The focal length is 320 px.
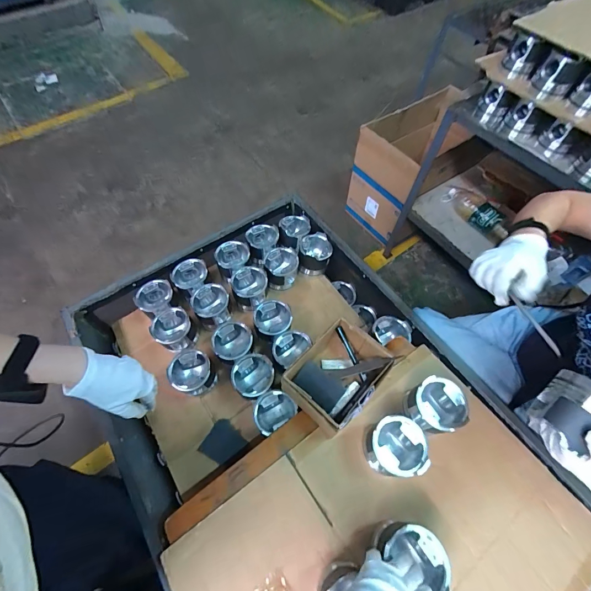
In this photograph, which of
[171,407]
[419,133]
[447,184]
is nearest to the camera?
[171,407]

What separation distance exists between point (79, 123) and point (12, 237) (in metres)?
0.947

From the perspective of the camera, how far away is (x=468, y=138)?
4.310 ft

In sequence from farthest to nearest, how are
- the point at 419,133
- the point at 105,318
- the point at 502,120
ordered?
the point at 419,133 > the point at 502,120 > the point at 105,318

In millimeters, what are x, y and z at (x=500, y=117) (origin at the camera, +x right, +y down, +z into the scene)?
(616, -535, 963)

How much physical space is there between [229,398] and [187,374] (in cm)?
12.0

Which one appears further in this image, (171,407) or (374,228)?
(374,228)

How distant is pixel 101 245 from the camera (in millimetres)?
1835

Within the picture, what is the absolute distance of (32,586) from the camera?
0.289m

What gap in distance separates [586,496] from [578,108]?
0.892 m

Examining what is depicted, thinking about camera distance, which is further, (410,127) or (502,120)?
(410,127)

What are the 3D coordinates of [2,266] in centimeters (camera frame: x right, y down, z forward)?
(-153.6, -14.9, 162.6)

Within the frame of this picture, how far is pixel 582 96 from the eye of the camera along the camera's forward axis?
79.0 cm

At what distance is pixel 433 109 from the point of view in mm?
1517

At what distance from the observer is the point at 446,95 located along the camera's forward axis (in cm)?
150.4

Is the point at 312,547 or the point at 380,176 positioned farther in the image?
the point at 380,176

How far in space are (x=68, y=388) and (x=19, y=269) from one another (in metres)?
1.695

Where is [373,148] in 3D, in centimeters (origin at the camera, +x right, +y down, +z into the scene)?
(35.7, -67.0, 145.2)

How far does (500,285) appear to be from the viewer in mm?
509

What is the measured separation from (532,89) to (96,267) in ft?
6.236

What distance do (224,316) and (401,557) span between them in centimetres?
61.2

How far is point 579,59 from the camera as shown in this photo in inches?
30.19

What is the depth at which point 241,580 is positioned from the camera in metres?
0.551
